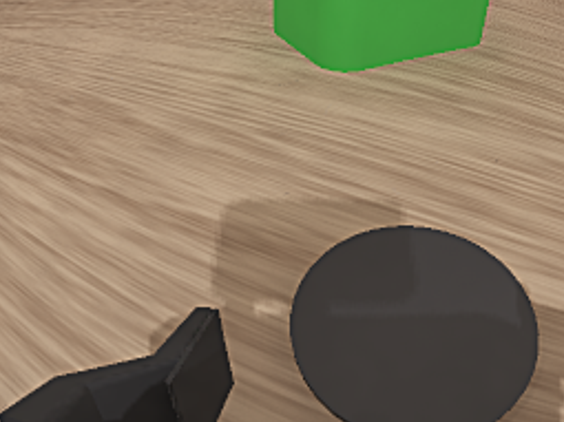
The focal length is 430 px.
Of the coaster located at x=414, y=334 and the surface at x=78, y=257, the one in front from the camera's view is the coaster located at x=414, y=334.
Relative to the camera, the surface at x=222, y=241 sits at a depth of 18.6cm.
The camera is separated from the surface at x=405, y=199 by 19.4cm.
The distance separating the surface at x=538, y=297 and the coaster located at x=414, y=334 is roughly 5.7cm.
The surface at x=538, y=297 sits 14.9cm from the camera.
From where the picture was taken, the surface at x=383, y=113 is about 24.6cm away.
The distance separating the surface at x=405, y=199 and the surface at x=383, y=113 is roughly 7.4cm.
